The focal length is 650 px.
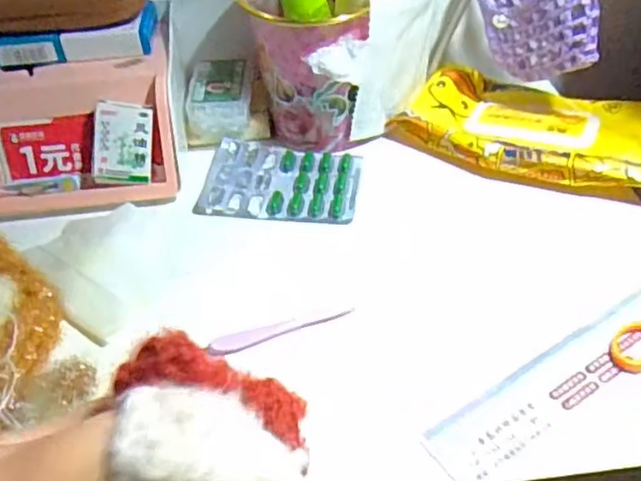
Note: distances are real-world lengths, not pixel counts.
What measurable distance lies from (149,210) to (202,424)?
376mm

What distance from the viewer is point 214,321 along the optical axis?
42.5 centimetres

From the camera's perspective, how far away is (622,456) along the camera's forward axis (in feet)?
1.098

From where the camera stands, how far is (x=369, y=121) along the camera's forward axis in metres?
0.522

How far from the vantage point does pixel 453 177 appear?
507 mm

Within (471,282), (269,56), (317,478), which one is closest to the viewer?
(317,478)

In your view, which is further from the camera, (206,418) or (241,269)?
(241,269)

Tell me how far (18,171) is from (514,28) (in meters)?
0.399

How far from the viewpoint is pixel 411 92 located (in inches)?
21.66

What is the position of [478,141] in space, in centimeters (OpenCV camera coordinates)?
(11.9, -7.4, 49.1)

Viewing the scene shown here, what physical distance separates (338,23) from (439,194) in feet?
0.477

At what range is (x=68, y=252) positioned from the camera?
0.442 metres

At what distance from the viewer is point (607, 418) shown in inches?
13.82

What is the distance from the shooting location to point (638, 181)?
1.501 feet

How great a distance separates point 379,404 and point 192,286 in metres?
0.156

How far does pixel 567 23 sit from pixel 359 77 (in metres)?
0.148

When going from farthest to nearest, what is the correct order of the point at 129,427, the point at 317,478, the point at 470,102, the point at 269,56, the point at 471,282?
the point at 470,102 > the point at 269,56 > the point at 471,282 > the point at 317,478 > the point at 129,427

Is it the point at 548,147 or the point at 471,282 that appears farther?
the point at 548,147

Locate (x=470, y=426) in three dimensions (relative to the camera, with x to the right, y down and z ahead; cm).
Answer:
(8.0, 10.0, 35.0)

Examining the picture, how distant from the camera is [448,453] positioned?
0.338 meters

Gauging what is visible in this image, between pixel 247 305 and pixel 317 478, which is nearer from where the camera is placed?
pixel 317 478

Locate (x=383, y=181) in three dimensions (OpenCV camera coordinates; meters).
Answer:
(0.049, -0.046, 0.505)

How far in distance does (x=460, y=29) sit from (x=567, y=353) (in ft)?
1.120
